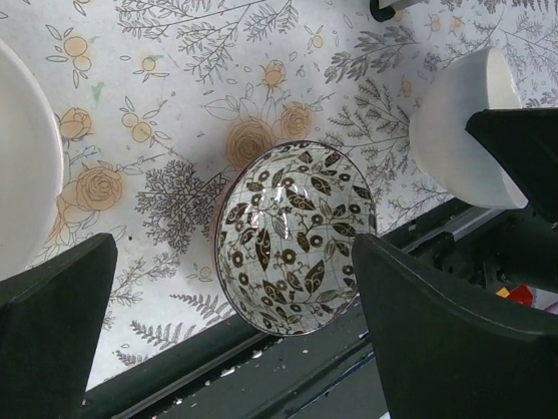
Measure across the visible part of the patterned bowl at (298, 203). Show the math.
Real span ≈ 11.5 cm
Edge pixels: (265, 331), (318, 143)
Apparent span = √((318 − 265)² + (331 − 143)²) = 195 px
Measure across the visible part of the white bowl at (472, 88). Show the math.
Real span ≈ 10.0 cm
Edge pixels: (461, 58), (470, 204)
Apparent span = √((470 − 461)² + (204 − 58)²) = 146 px
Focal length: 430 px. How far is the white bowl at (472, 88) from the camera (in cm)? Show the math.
Distance from the camera = focal length × real span / apparent span = 430 × 10.0 / 146 = 29.5 cm
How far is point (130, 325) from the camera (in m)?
0.27
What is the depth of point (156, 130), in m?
0.27
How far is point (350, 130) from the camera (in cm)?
34.2
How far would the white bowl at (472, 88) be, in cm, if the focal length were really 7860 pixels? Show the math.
Distance from the camera = focal length × real span / apparent span = 7860 × 10.0 / 146 = 538.4 cm
